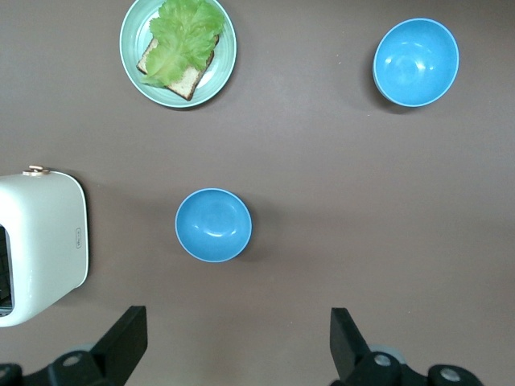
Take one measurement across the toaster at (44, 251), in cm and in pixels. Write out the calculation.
True size ≈ 24.3 cm
Endpoints: (44, 168), (44, 309)
Apparent size = 309 - 168 = 141 px
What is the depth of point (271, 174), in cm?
57.7
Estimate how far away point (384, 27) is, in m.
0.525
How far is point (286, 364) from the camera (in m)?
0.649
